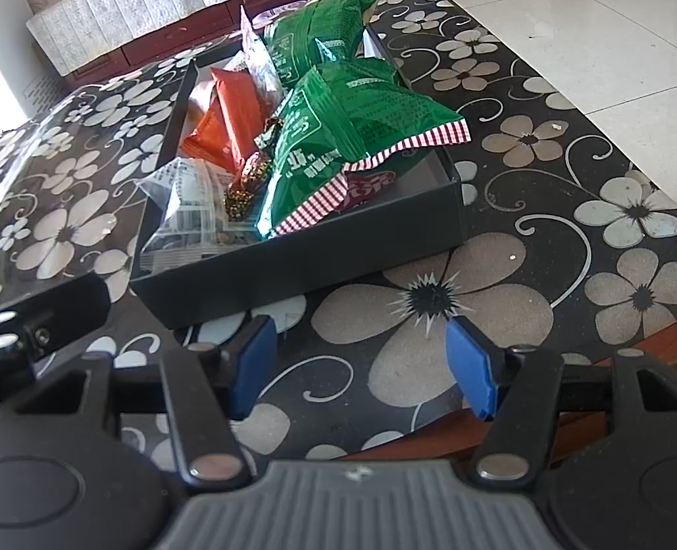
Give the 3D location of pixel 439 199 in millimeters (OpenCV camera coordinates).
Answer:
(45, -33, 210)

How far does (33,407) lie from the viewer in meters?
0.070

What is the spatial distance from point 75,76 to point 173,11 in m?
0.549

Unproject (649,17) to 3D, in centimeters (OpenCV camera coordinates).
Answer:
(99.0, -78.5, 115.6)

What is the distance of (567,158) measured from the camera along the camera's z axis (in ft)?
0.823

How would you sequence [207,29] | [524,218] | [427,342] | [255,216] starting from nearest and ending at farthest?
1. [427,342]
2. [524,218]
3. [255,216]
4. [207,29]

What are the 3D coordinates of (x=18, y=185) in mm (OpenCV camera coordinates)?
(-351, -84, 444)

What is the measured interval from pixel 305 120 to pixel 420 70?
192 mm

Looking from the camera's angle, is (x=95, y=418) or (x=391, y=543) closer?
(x=391, y=543)

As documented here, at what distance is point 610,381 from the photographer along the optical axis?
0.266 ft

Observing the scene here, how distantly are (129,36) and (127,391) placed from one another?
81.90 inches

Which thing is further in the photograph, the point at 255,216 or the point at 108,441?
the point at 255,216

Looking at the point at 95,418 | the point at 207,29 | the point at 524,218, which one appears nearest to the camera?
the point at 95,418

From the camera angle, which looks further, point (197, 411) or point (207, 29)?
point (207, 29)

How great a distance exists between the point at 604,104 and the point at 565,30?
441mm

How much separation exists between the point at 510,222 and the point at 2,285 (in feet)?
1.253

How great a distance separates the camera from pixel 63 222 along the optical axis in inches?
14.75

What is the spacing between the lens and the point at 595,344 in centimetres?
17.4

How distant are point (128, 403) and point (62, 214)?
1.202 feet

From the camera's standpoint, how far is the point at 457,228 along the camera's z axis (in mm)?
226

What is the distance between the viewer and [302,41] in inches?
12.17

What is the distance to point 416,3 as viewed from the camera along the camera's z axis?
465 millimetres

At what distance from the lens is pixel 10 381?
103 millimetres
